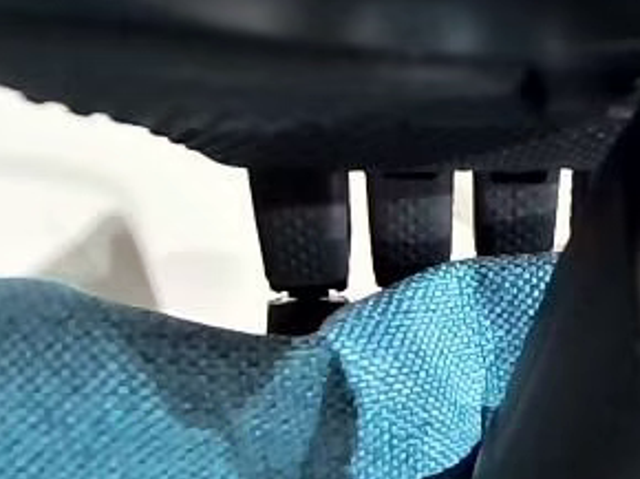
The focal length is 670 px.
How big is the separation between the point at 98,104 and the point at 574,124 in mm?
54

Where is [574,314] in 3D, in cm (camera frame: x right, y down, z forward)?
(2.7, 0.8, 6.7)

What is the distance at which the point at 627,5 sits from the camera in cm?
5.6

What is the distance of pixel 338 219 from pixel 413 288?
0.03m

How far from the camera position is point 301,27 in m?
0.07

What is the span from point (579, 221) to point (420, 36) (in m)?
0.03

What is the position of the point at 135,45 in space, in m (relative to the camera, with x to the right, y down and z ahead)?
(-0.019, -0.021, 0.078)

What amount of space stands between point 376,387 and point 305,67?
0.04 m

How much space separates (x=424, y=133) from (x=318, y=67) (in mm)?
16

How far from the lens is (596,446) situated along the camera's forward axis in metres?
0.06

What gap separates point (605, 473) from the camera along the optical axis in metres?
0.06

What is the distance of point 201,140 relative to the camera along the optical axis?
0.09m

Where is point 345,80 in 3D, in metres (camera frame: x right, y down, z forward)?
(0.003, -0.017, 0.074)

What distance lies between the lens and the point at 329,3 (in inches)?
2.68

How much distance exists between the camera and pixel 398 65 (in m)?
0.07

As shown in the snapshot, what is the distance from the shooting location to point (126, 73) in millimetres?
81

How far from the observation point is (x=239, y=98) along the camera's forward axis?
8.0 centimetres

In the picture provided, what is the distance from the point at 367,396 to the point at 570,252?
0.03 meters
